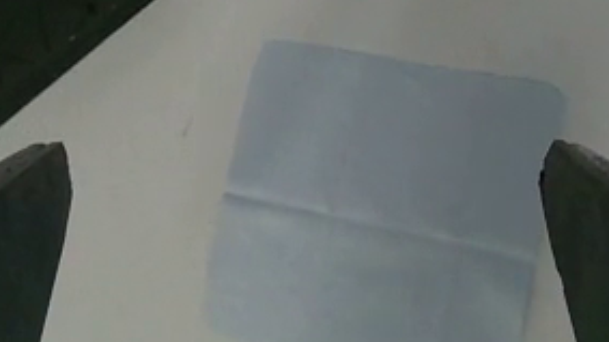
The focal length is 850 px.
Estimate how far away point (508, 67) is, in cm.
35.9
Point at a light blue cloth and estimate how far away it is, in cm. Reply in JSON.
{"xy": [377, 239], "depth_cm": 35.9}
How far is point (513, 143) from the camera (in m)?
0.35
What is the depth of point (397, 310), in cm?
35.0
